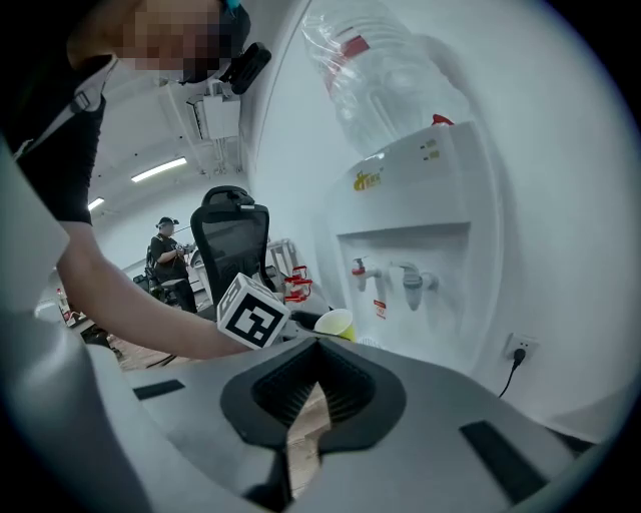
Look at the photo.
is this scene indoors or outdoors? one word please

indoors

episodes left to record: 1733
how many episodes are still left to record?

1733 episodes

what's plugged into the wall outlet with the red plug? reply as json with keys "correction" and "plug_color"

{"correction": "the plug in the wall outlet is black, not red", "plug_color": "black"}

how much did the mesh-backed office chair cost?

can't tell from the photo

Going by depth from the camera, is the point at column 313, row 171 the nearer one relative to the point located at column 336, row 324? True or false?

false

